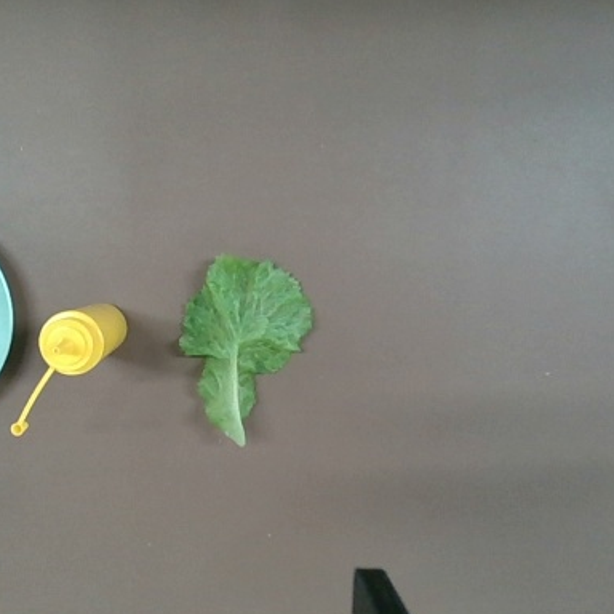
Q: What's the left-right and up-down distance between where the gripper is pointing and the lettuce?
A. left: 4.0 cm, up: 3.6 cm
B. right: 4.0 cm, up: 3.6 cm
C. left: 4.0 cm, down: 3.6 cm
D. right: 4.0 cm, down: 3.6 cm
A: B. right: 4.0 cm, up: 3.6 cm
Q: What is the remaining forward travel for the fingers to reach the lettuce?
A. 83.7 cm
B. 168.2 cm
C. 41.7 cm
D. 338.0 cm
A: C. 41.7 cm
